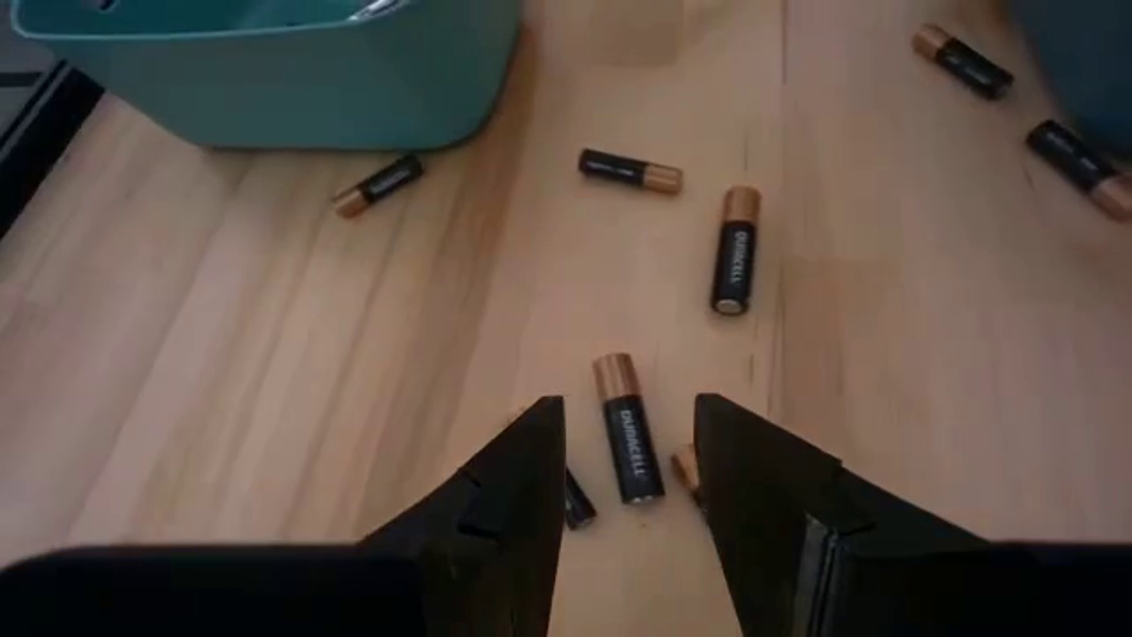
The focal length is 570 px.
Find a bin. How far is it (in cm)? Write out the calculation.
Position in the image: (266, 80)
Edge pixels: (87, 76), (504, 76)
Span in pixels = 504 - 87 = 417 px
Real span ≈ 17.8 cm
Distance = focal length · real span / span in pixels = 570 · 17.8 / 417 = 24.3 cm
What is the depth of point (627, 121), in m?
0.257
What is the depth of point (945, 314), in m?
0.193
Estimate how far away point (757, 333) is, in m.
0.202
